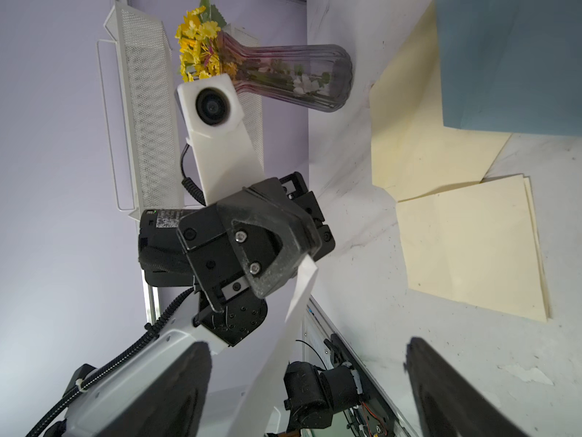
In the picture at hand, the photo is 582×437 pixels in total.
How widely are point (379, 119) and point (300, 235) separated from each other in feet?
0.81

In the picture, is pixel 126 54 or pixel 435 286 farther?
pixel 126 54

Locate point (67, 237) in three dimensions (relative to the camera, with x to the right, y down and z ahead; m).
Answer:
(-0.478, 0.038, 0.556)

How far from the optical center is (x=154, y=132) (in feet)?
1.67

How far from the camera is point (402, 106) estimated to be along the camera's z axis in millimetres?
281

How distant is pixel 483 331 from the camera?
22.4 centimetres

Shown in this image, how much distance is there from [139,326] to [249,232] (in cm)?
63.2

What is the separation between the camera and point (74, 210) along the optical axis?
0.55 m

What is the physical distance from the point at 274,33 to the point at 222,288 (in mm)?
630

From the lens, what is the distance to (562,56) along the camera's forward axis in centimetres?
15.4

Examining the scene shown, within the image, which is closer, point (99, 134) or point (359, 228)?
point (359, 228)

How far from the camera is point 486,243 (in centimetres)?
21.2

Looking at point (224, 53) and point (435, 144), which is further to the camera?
point (224, 53)

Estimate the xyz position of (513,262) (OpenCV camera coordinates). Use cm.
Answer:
(18.6, 3.4, 19.4)

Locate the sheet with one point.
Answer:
(292,314)

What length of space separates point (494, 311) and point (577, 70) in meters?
0.18

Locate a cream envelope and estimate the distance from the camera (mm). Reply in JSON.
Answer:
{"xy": [470, 246], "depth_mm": 227}

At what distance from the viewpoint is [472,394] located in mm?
64

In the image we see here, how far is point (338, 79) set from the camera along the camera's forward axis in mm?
412
